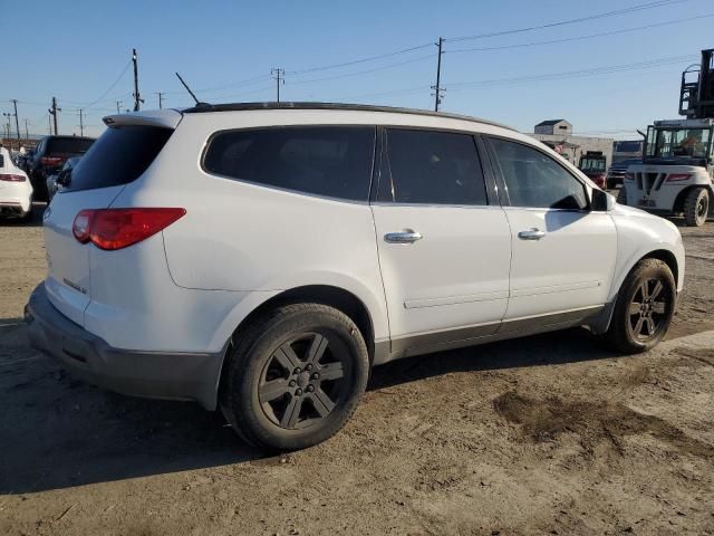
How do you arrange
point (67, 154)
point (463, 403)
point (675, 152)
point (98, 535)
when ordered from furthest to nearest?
point (675, 152), point (67, 154), point (463, 403), point (98, 535)

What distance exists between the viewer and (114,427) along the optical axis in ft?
11.0

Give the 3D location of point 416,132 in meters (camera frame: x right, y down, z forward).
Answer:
(0.37, -0.83, 3.59)

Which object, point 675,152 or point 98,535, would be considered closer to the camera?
point 98,535

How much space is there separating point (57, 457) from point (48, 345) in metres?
0.58

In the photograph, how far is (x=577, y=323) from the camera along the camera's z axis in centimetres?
441

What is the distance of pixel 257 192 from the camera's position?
2875 millimetres

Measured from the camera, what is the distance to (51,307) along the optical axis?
313 centimetres

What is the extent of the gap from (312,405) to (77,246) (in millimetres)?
1436

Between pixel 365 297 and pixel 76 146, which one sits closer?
pixel 365 297

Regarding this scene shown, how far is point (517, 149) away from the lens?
13.3 ft

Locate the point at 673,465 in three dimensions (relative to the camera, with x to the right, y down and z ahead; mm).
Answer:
(1661, 1034, 3074)

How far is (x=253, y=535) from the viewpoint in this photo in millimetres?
2453

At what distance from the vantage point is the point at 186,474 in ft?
9.59

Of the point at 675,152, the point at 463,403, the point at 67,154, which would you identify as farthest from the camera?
the point at 675,152

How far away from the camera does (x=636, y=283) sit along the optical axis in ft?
15.1

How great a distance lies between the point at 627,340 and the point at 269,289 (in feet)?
10.4

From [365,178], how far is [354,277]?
594mm

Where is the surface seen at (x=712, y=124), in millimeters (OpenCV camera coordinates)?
(9345, -3770, 15398)

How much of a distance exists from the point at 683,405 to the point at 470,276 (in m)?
1.67

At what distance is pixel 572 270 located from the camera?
417cm

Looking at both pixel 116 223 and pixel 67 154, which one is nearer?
pixel 116 223

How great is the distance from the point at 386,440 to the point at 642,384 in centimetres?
207
